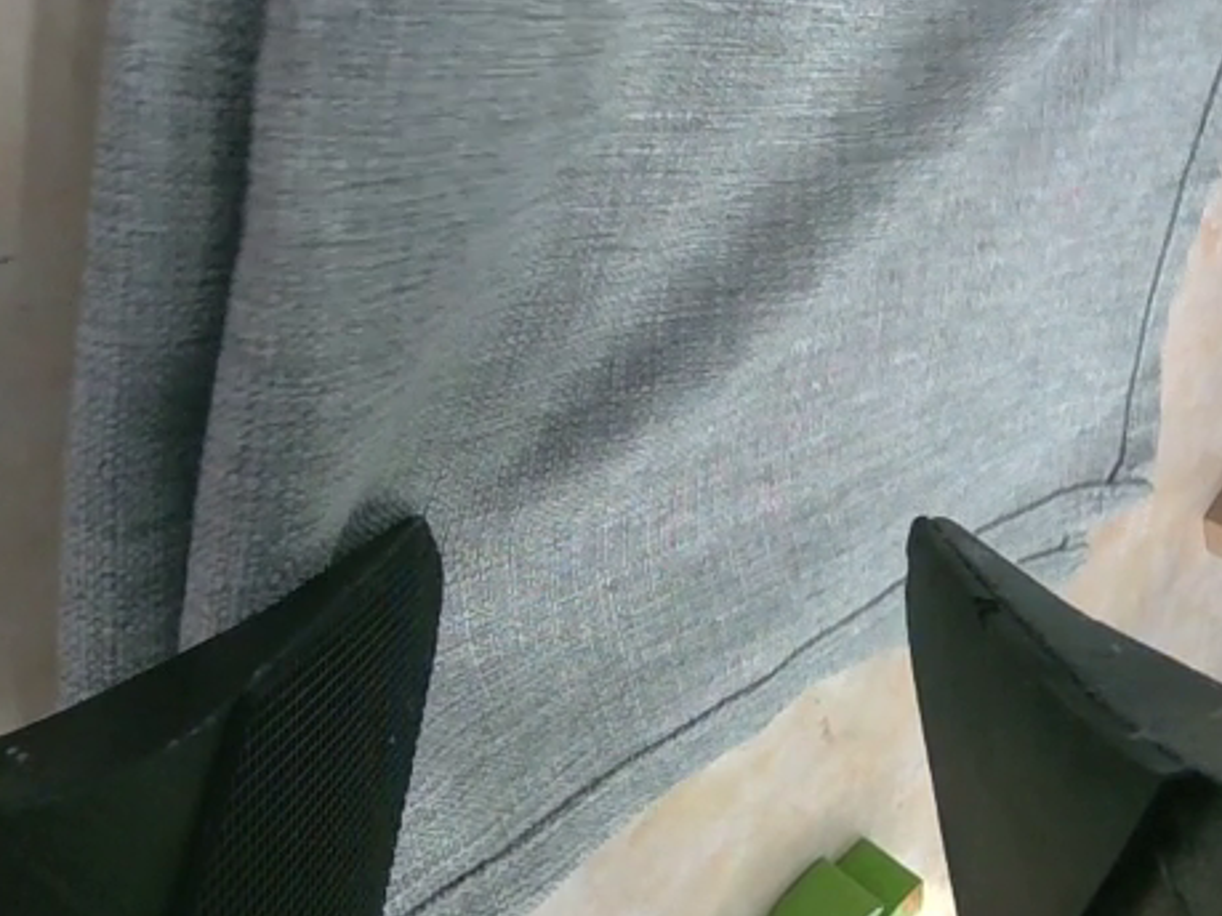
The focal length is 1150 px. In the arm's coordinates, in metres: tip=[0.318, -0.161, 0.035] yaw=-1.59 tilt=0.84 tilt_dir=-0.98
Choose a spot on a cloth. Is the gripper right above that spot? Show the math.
Cloth: pixel (674, 81)
Spot straight below the gripper: (564, 489)
Error right in the picture ≈ 0.018 m
Error up in the picture ≈ 0.055 m
Picture right, in the arm's axes = (cos(yaw), sin(yaw)) = (cos(-1.59), sin(-1.59)) = (-0.019, -1.000)
Picture up, in the arm's axes = (-sin(yaw), cos(yaw)) = (1.000, -0.019)
Move = error right × picture right + error up × picture up = 0.018 × (-0.019, -1.000) + 0.055 × (1.000, -0.019) = (0.055, -0.019) m
New position = tip + move = (0.318, -0.161) + (0.055, -0.019) = (0.373, -0.180) m
Length of the move = √(0.055² + (-0.019)²) = 0.058 m
Lined up (within 0.02 m)? 0.058 ≥ 0.02, so no
